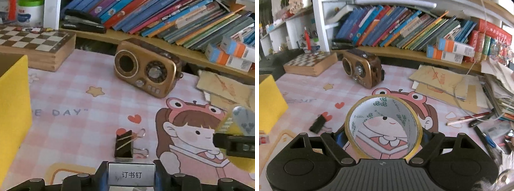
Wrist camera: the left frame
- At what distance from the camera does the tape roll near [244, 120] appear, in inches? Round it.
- About 12in from the camera.
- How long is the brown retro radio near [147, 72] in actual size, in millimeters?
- It's 136mm long.
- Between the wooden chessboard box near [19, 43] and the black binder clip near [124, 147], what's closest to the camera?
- The black binder clip, by the look of it.
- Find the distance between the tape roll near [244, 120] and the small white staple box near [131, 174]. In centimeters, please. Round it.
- roughly 24cm
